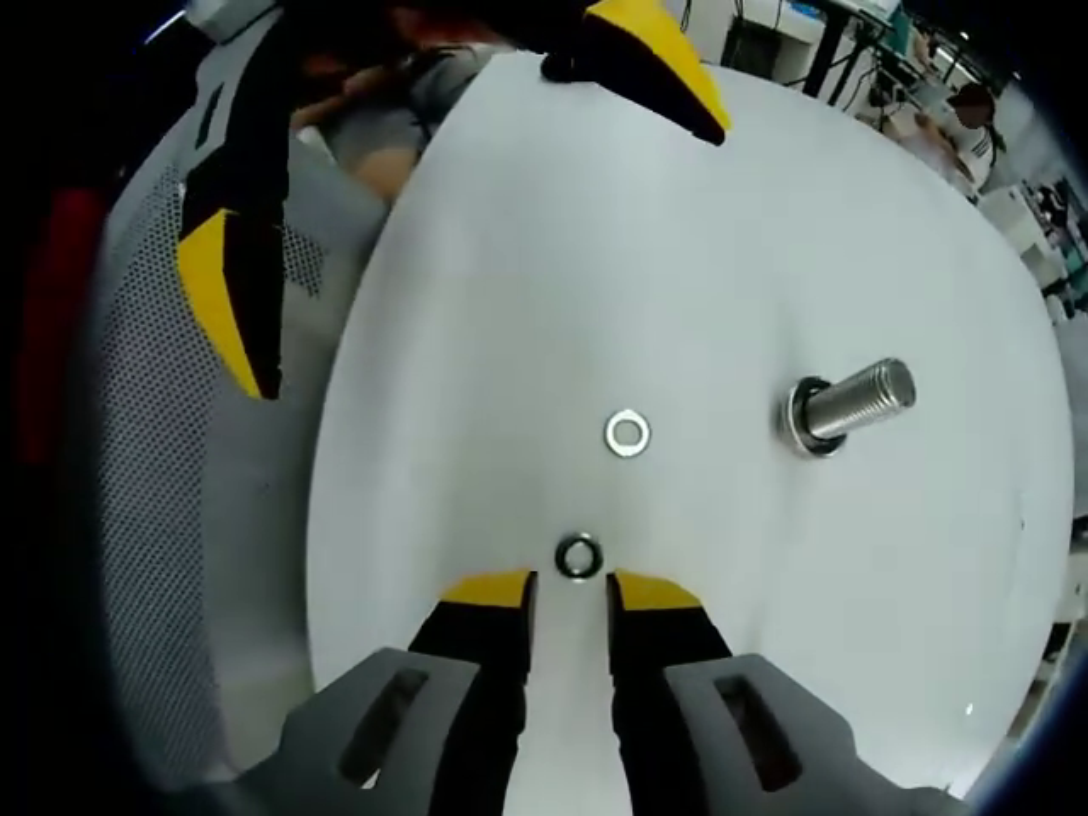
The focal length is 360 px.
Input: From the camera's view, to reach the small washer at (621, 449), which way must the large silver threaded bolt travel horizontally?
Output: left
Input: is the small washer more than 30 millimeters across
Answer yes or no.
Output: no
